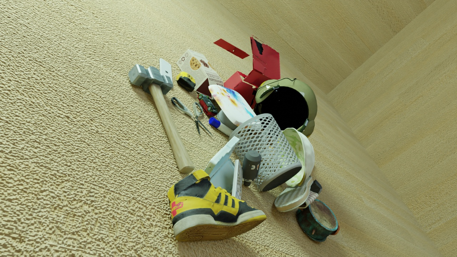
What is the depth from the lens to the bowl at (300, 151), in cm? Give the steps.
Opposite edges: (292, 127), (296, 186)
Real size across the line of sight ≈ 18.7 cm
Size in the image = √((296 − 292)² + (186 − 127)²) = 59 px
Focal length ≈ 330 px
Depth = focal length × real size ÷ size in the image = 330 × 18.7 ÷ 59 = 104.6 cm
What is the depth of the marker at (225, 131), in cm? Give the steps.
Opposite edges: (209, 118), (238, 139)
Real size across the line of sight ≈ 11.6 cm
Size in the image = √((238 − 209)² + (139 − 118)²) = 36 px
Depth = focal length × real size ÷ size in the image = 330 × 11.6 ÷ 36 = 106.3 cm
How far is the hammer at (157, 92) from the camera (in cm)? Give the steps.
Opposite edges: (135, 64), (193, 170)
Real size across the line of sight ≈ 30.4 cm
Size in the image = √((193 − 135)² + (170 − 64)²) = 121 px
Depth = focal length × real size ÷ size in the image = 330 × 30.4 ÷ 121 = 82.9 cm
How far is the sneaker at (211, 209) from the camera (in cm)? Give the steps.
Opposite edges: (171, 216), (266, 216)
Real size across the line of sight ≈ 19.7 cm
Size in the image = 266 − 171 = 95 px
Depth = focal length × real size ÷ size in the image = 330 × 19.7 ÷ 95 = 68.4 cm
